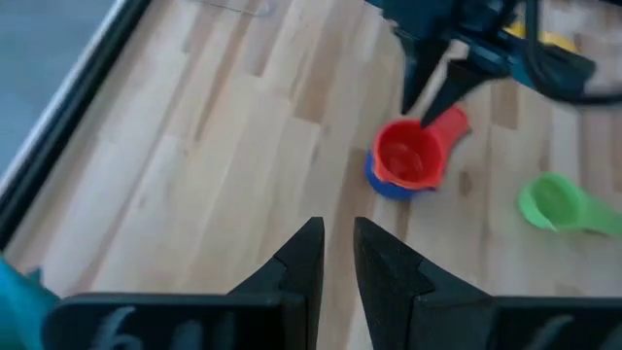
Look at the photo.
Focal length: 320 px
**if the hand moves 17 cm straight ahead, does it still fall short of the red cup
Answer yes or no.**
Yes.

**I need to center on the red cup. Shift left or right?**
Right.

